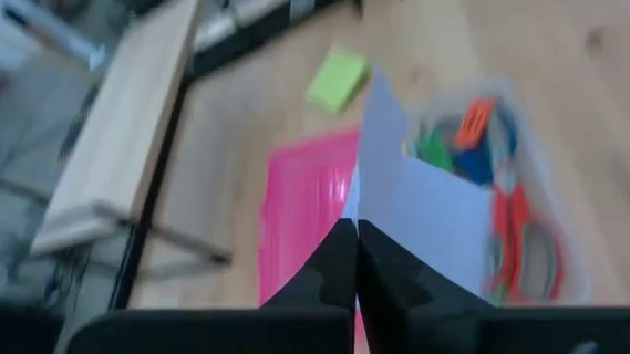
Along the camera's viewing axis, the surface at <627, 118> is 11.3in out.
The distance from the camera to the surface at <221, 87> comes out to 26.5in.
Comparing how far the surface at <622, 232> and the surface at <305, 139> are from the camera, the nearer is the surface at <622, 232>.
